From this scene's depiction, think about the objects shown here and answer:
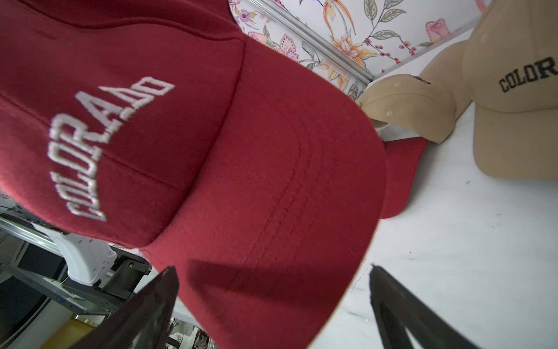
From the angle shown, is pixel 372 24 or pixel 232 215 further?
pixel 372 24

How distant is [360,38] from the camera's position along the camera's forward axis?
61.0cm

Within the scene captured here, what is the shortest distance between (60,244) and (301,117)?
39.0 centimetres

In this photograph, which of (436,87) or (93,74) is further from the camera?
(436,87)

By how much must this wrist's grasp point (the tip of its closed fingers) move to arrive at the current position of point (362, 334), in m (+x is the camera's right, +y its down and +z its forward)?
(0.130, 0.175, 0.187)

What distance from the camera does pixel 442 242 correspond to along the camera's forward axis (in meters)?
0.24

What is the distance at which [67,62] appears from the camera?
8.9 centimetres

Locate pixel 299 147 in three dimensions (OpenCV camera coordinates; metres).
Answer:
(0.013, -0.009, 0.091)

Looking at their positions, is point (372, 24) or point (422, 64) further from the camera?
point (372, 24)

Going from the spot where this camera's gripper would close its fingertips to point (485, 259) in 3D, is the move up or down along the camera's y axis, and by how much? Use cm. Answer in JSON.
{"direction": "down", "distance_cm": 3.7}

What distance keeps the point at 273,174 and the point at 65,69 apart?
10.3cm

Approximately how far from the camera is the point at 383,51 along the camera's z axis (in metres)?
0.60

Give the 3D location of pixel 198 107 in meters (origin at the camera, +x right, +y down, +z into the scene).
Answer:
(-0.035, -0.026, 0.092)

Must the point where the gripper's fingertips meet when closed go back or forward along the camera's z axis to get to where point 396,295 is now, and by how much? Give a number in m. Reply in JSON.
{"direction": "back", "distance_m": 0.019}

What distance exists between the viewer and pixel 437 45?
1.506ft

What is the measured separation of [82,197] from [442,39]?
2.244 ft

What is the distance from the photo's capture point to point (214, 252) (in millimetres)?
91

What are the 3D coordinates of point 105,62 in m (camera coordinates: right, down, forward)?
(-0.080, -0.047, 0.093)

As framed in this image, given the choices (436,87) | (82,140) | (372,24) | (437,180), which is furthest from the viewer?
(372,24)

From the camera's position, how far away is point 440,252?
0.24m

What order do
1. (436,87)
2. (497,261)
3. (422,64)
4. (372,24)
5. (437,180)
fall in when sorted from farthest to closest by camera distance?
1. (372,24)
2. (422,64)
3. (436,87)
4. (437,180)
5. (497,261)

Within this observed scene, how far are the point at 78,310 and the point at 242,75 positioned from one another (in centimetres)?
63.2

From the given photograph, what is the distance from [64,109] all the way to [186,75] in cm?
5.1

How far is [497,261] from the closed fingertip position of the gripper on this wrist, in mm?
243

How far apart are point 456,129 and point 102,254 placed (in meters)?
0.63

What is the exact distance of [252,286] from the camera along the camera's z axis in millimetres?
90

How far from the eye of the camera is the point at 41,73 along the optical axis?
0.08 meters
